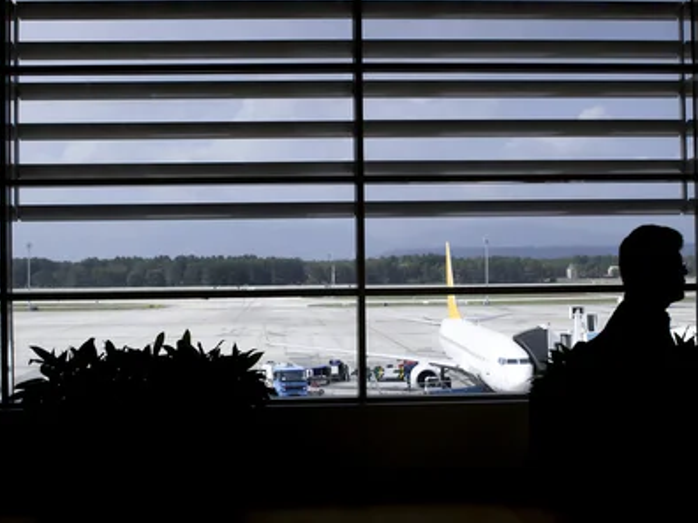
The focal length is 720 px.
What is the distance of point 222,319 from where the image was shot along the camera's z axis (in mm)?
4851

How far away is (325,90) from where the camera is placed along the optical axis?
4.88 meters

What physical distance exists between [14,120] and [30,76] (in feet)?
1.04

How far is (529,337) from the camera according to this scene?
4997mm

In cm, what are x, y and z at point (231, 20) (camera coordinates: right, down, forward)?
(-80, -166, 496)

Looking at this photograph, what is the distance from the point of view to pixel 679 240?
290cm

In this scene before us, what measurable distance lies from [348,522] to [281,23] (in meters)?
3.27

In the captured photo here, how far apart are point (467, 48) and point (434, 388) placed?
7.66 ft

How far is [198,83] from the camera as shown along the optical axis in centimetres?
490

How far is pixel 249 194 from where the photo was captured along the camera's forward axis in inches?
193

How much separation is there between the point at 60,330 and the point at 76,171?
107cm

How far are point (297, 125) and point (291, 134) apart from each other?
7 centimetres

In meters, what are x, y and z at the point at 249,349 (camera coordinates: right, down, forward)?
(-0.67, 0.59, 4.83)

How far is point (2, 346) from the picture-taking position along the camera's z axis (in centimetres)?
478

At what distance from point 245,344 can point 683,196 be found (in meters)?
3.16

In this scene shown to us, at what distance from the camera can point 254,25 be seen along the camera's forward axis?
4964mm

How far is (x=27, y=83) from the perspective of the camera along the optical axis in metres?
4.89

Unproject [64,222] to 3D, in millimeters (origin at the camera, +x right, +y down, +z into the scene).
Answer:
(-1919, -261, 4881)
